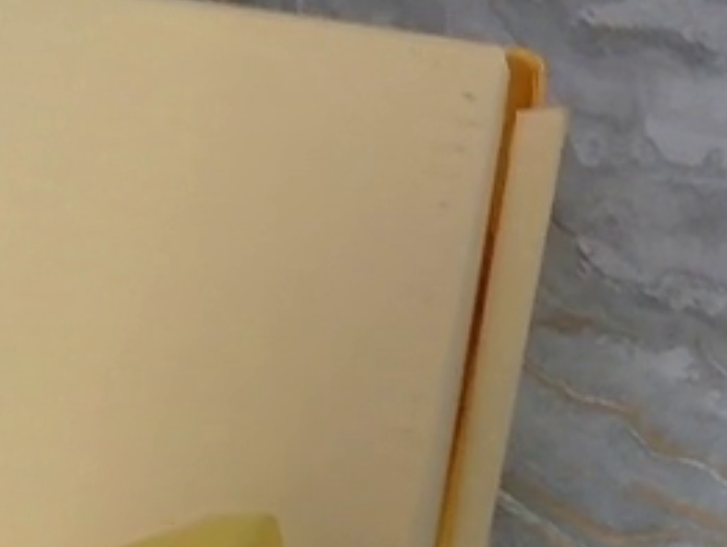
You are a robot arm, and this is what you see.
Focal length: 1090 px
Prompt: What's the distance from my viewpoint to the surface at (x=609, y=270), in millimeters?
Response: 166 millimeters

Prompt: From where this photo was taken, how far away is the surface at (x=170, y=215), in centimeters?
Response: 11.9 centimeters

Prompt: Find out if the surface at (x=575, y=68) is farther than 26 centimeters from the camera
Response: no

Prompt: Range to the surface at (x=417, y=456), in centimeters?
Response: 11.0 centimeters

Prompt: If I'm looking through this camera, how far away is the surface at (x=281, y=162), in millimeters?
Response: 120 millimeters

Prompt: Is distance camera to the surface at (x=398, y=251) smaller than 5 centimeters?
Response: no

